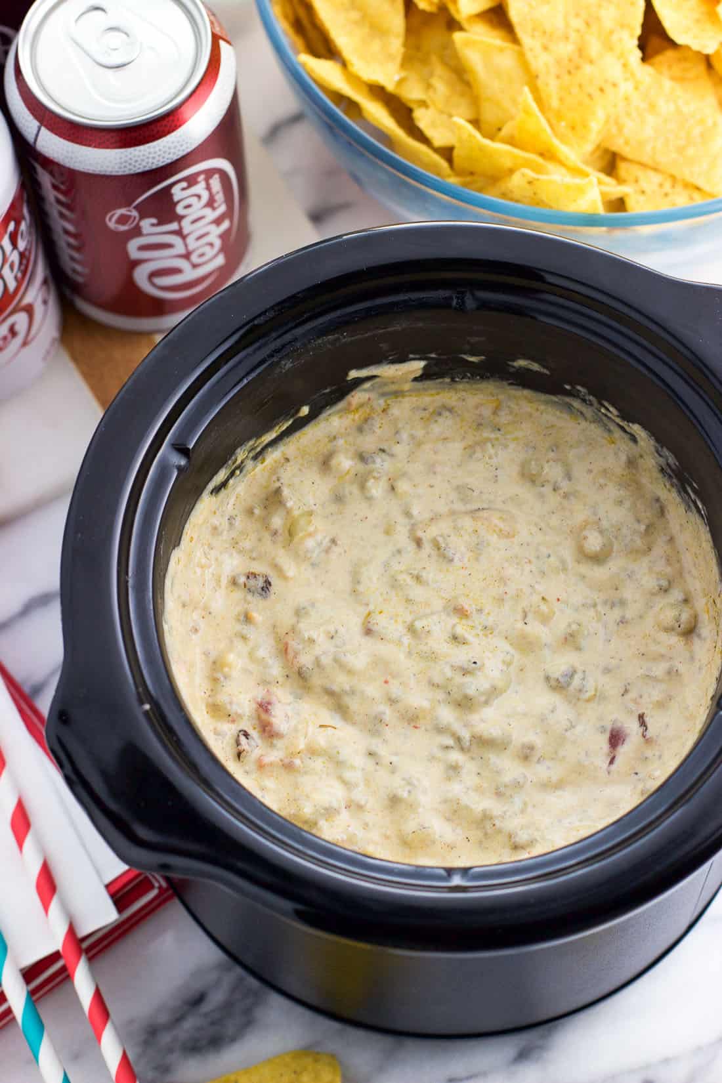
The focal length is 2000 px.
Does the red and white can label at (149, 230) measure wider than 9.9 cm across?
nope
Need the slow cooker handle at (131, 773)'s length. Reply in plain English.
Probably 7.3 cm.
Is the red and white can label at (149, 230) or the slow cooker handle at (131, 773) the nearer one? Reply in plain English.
Should be the slow cooker handle.
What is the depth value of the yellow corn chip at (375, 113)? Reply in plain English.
About 69.1 cm from the camera.
